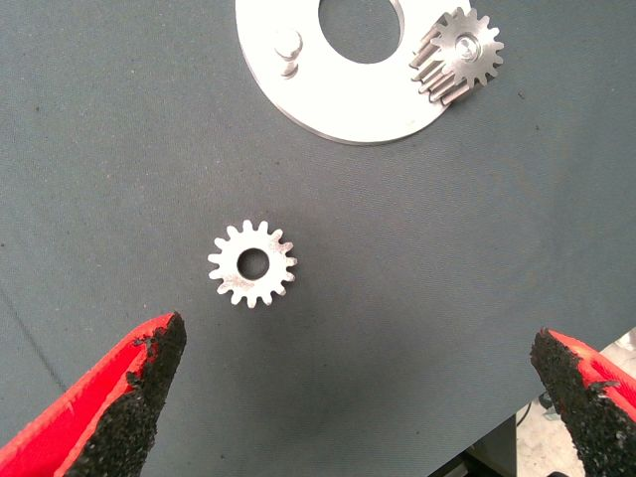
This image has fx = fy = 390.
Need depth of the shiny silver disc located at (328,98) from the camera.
20.7cm

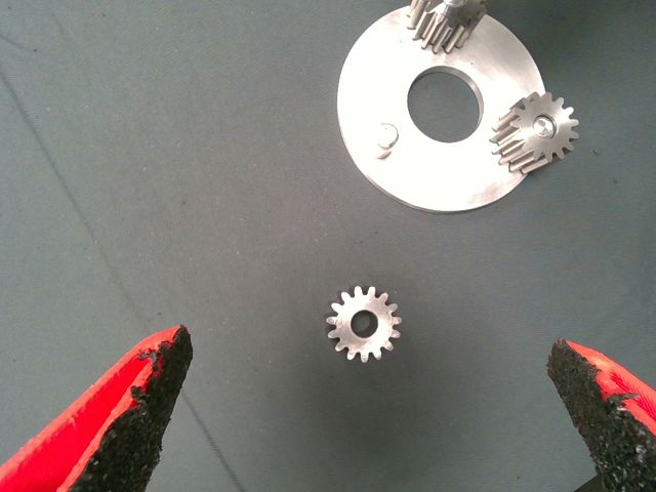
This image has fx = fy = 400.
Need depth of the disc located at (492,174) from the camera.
25.0cm

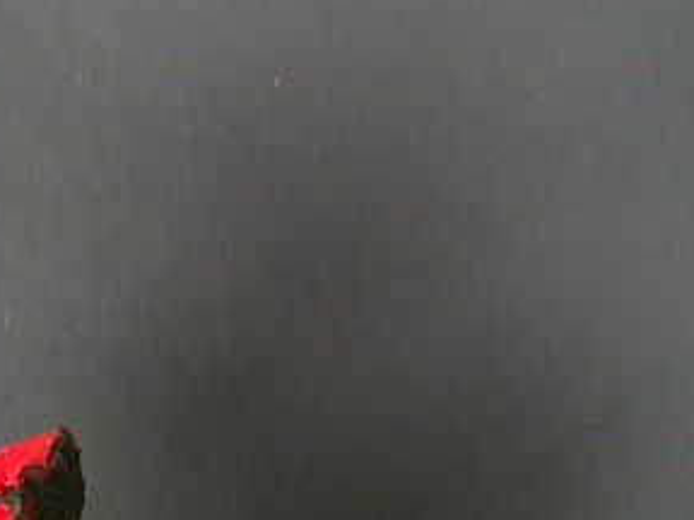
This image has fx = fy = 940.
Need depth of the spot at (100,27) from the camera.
17.5cm

